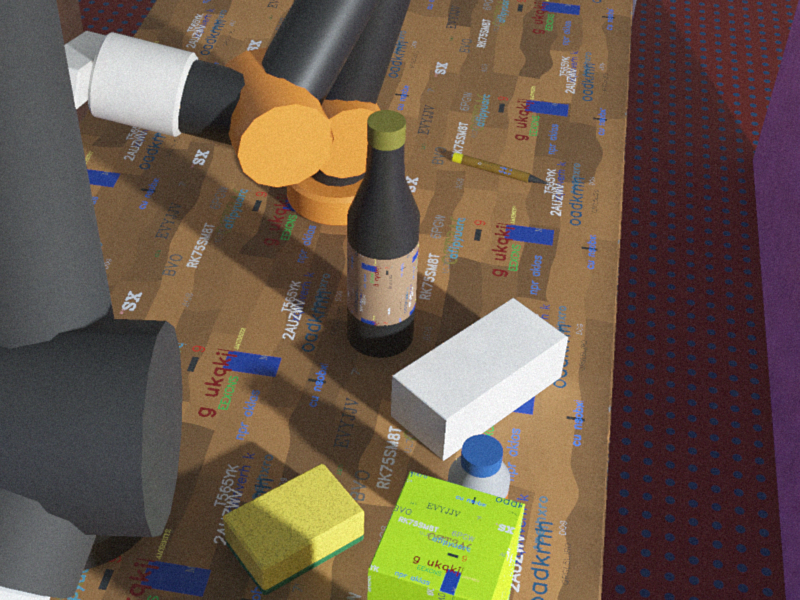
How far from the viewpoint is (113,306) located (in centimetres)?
110.5

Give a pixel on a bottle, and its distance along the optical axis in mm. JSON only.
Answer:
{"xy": [382, 245], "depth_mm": 979}

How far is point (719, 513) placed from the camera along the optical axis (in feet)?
6.139

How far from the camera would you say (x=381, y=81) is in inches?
44.49

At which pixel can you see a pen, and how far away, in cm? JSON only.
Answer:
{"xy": [496, 168], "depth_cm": 126.0}

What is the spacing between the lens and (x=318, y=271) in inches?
45.21

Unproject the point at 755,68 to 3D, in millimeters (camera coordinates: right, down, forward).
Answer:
(819, -534, 2798)

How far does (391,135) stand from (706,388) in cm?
128.4

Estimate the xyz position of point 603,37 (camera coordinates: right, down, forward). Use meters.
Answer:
(0.247, -0.318, 1.471)

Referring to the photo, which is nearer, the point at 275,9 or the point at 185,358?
the point at 185,358

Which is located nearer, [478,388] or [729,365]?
[478,388]

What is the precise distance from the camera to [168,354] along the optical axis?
570 millimetres

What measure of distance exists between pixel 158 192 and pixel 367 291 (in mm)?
318

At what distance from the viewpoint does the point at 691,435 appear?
6.510 feet

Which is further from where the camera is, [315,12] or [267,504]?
[315,12]

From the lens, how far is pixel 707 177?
249.1 centimetres

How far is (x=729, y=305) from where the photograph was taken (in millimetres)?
2213

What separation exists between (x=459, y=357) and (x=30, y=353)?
0.518 m

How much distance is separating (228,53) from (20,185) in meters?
0.904
